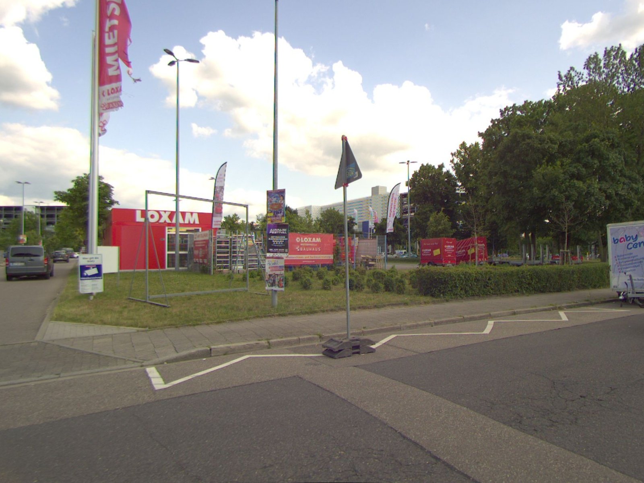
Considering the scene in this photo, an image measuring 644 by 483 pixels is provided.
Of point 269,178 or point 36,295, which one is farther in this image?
point 36,295

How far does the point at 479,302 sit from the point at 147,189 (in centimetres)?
990

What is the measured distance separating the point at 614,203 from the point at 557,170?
4437 mm

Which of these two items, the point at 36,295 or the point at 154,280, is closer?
the point at 36,295

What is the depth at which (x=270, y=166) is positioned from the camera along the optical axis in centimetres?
1050

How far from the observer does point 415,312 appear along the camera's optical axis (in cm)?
965

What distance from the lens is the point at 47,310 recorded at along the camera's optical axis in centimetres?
963

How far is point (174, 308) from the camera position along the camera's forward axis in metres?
9.46

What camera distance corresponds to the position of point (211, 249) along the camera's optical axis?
21.2 m

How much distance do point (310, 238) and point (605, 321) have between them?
659 inches

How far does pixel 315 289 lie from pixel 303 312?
3.95 metres

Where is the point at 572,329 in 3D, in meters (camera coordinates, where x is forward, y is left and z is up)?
(7.37, -4.79, -1.62)

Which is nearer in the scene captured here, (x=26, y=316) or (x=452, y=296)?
(x=26, y=316)

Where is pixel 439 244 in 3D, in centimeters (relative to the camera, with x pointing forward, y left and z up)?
(2967, -893, -23)

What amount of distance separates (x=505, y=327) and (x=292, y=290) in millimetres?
7283

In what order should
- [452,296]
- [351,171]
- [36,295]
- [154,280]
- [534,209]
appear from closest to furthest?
[351,171] → [452,296] → [36,295] → [154,280] → [534,209]

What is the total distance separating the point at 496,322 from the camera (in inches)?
337

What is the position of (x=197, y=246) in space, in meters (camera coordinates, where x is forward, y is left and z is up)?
(22.12, 6.83, -0.26)

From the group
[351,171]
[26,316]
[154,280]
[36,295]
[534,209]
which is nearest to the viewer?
[351,171]

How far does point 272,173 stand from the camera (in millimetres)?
10475

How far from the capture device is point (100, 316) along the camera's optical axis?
8.64 meters

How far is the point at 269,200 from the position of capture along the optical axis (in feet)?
34.4

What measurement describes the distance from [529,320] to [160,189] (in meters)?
10.2
